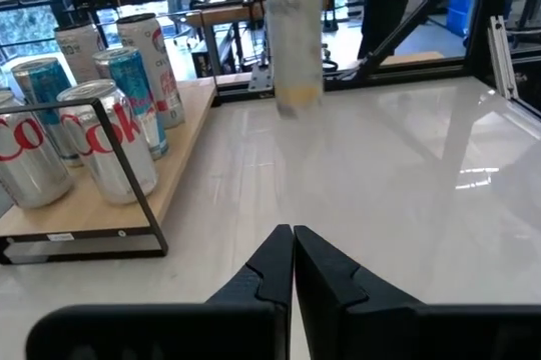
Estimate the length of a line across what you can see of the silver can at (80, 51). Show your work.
Actual size ≈ 5.4 cm
Edge pixels: (66, 58), (101, 42)
Apparent size = √((101 - 66)² + (58 - 42)²) = 38 px
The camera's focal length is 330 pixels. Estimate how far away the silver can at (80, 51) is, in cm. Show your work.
Distance = focal length · actual size / apparent size = 330 · 5.4 / 38 = 46.9 cm
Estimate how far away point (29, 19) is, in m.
3.465
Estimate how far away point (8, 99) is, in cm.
31.9
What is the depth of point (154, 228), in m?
0.328
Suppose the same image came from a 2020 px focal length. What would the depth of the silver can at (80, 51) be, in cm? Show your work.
Distance = focal length · actual size / apparent size = 2020 · 5.4 / 38 = 287.1 cm
